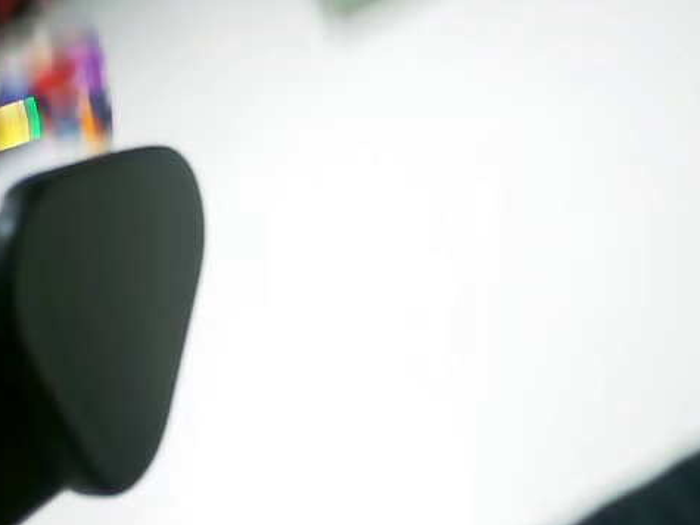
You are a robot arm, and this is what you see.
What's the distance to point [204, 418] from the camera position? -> 0.420 m
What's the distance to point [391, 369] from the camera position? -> 0.374 m
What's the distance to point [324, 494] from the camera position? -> 0.347 m
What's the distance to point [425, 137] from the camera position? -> 0.480 m
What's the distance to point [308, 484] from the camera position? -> 0.356 m
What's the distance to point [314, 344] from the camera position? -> 0.412 m
